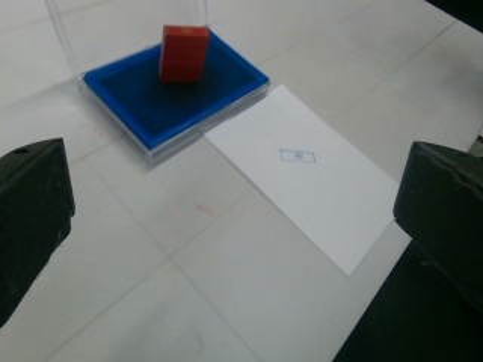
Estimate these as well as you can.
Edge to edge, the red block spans 3.2 centimeters.
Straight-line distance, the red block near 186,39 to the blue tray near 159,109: 5.3 centimeters.
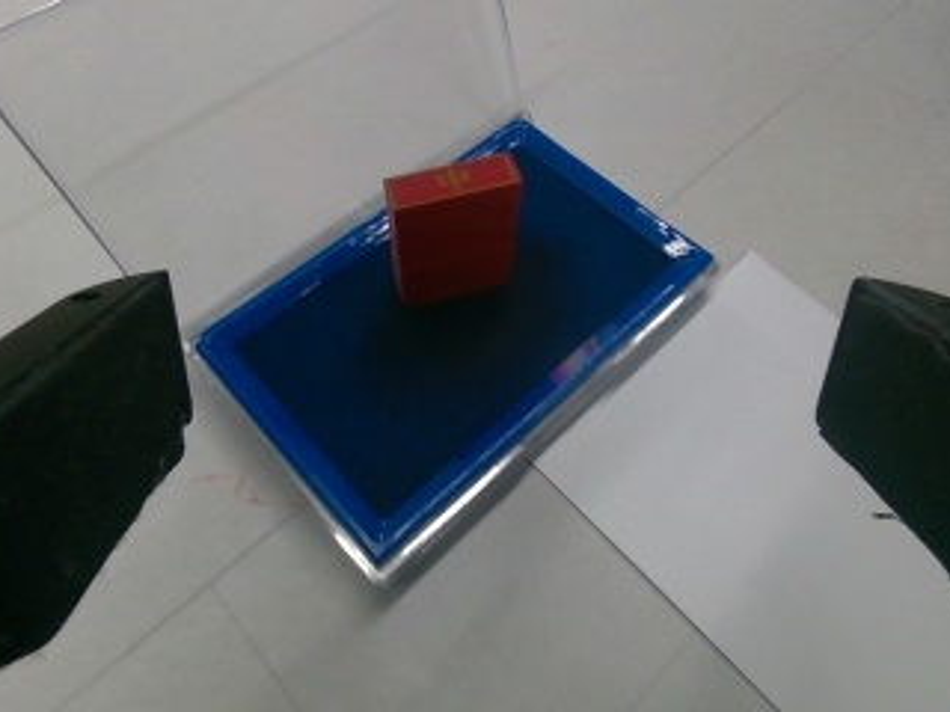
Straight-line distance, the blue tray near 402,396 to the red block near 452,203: 5.3 centimeters.
